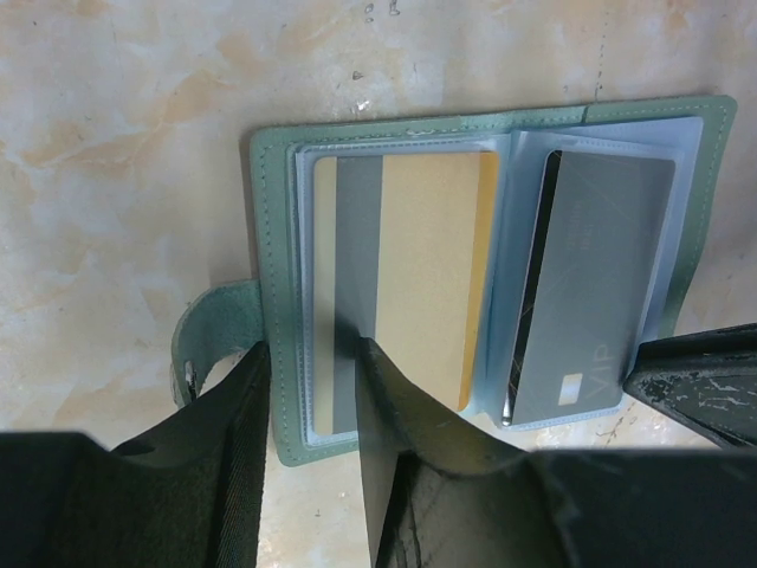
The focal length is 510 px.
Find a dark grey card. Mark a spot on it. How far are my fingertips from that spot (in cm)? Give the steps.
Where the fingertips would meet: pixel (315, 350), depth ≈ 14.9 cm
Dark grey card: pixel (605, 192), depth ≈ 15.5 cm
Ahead = object depth - fingertip depth = 15.5 - 14.9 = 0.6 cm
Right of the fingertips ≈ 8.8 cm
Down from the fingertips ≈ -4.7 cm
Distance = √(ahead² + right² + down²) = √(0.6² + 8.8² + (-4.7)²) = 10.0 cm
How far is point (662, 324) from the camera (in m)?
0.194
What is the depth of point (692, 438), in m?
0.234
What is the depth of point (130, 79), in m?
0.118
